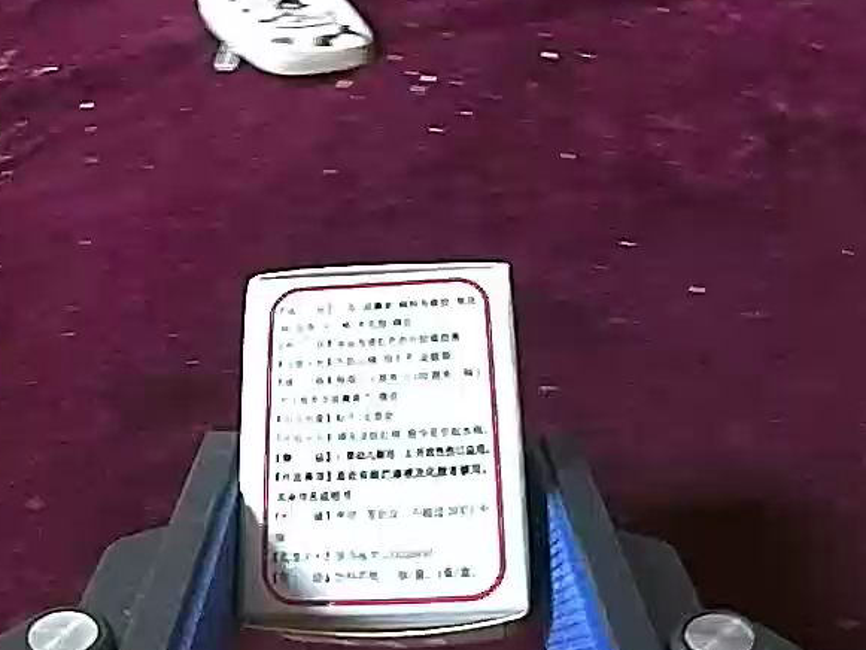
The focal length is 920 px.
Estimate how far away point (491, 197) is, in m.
0.249
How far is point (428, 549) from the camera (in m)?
0.102
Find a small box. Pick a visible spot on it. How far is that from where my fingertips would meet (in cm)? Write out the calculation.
Where the fingertips would meet: at (392, 484), depth ≈ 12.9 cm
Small box: at (383, 440), depth ≈ 10.9 cm
Ahead = object depth − fingertip depth = 10.9 − 12.9 = -2.0 cm
Right of the fingertips ≈ -0.1 cm
Down from the fingertips ≈ -1.1 cm
Straight-line distance = √(ahead² + right² + down²) = √((-2.0)² + (-0.1)² + (-1.1)²) = 2.3 cm
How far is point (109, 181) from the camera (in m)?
0.342
